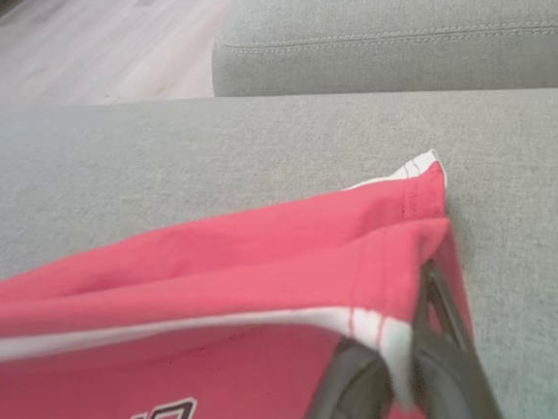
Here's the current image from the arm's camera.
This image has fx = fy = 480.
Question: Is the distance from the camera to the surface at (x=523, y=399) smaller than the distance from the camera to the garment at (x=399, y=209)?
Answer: Yes.

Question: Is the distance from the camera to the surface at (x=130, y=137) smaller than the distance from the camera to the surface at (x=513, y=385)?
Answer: No.

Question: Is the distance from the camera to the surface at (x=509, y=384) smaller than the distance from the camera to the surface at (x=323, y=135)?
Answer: Yes.

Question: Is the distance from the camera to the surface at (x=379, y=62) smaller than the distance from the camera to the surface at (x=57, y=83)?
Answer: Yes.

